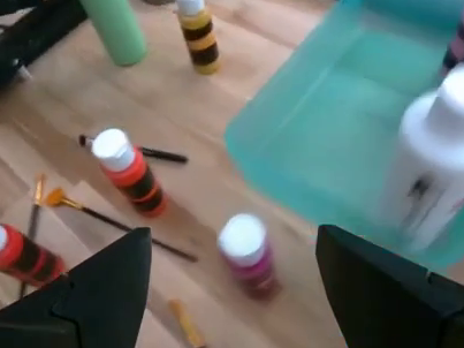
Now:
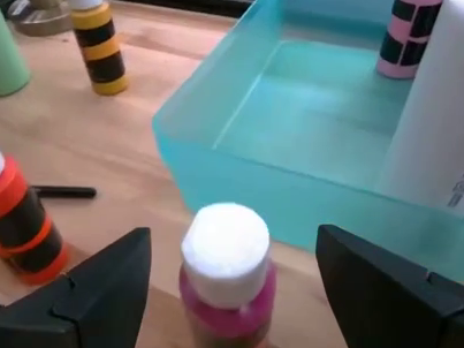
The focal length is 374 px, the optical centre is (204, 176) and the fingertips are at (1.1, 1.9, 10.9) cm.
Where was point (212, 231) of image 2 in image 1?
[234, 233]
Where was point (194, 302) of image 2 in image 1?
[226, 261]
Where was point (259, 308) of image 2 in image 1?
[260, 268]
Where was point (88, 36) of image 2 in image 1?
[191, 33]
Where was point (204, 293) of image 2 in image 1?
[230, 259]
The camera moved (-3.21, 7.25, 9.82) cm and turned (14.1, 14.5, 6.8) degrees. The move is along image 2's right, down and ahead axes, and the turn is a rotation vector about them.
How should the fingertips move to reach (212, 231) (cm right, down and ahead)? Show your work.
Match in image 1: (234, 233)
Lens distortion: small
With the camera's turn undone = (234, 233) rotated by (-14.1, -14.5, -6.8) degrees = (150, 336)
Disparity in y = 336 - 231 = 105 px
Pixels from centre = 336 - 176 = 160 px
Depth = (focal length × move down - pixels from centre × move ahead) / disparity = (374 × 7.25 - 160 × 9.82) / 105 = (2711.5 - 1571.2) / 105 = 1140.3 / 105 = 10.9 cm
Right of the camera = (x - centre x) × depth / focal length = (212 - 204) × 10.9 / 374 = 0.2 cm
Down from the camera = (y - centre y) × depth / focal length = (231 - 176) × 10.9 / 374 = 1.6 cm
Offset = (right, down, depth) - fingertips = (0.2, 1.6, 10.9) - (1.1, 1.9, 10.9) = (-0.9, -0.3, 0.0) cm
Between the fingers? yes
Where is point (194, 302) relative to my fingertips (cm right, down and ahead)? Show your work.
Match in image 1: (226, 261)
Lens distortion: small
With the camera's turn undone = (226, 261) rotated by (-14.1, -14.5, -6.8) degrees = (145, 370)
Disparity in y = 370 - 302 = 68 px
Pixels from centre = 370 - 176 = 194 px
Depth = (focal length × move down - pixels from centre × move ahead) / disparity = (374 × 7.25 - 194 × 9.82) / 68 = (2711.5 - 1905.08) / 68 = 806.42 / 68 = 11.9 cm
Right of the camera = (x - centre x) × depth / focal length = (194 - 204) × 11.9 / 374 = -0.3 cm
Down from the camera = (y - centre y) × depth / focal length = (302 - 176) × 11.9 / 374 = 4.0 cm
Offset = (right, down, depth) - fingertips = (-0.3, 4.0, 11.9) - (1.1, 1.9, 10.9) = (-1.4, 2.1, 1.0) cm
Between the fingers? no
